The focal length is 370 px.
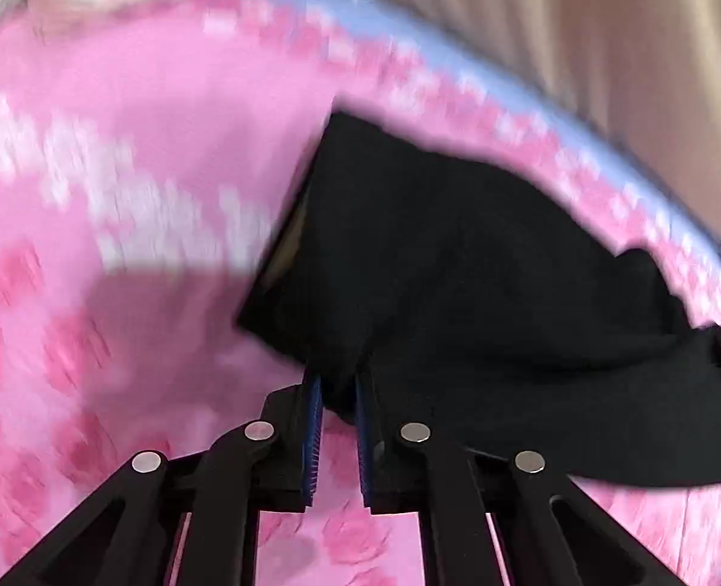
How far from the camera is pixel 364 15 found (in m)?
0.348

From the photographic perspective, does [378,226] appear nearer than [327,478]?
No

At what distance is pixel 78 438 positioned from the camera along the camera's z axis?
0.100 meters

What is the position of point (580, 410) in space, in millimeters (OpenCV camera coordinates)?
(127, 70, 180)

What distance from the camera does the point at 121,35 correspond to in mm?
199

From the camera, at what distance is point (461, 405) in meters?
0.159

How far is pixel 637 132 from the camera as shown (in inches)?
14.92

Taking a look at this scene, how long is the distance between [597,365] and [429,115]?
229mm

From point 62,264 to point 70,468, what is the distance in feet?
0.285

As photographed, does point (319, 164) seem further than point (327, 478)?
Yes

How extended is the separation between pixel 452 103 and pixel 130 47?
0.285 meters

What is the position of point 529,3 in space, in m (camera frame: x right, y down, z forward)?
(0.205, -0.327, 0.299)

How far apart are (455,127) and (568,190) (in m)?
0.139

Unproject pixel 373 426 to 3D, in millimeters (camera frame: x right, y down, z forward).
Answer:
(3, 30, 80)

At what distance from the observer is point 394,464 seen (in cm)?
7.2

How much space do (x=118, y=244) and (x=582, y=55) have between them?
1.658ft

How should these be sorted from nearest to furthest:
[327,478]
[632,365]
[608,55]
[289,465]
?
1. [289,465]
2. [327,478]
3. [632,365]
4. [608,55]

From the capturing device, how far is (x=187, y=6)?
245 millimetres

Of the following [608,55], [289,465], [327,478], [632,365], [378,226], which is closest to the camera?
[289,465]

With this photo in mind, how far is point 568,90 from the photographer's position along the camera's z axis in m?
0.388

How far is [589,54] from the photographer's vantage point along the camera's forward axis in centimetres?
32.0

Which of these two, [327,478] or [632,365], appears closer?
[327,478]

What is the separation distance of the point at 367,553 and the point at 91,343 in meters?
0.140
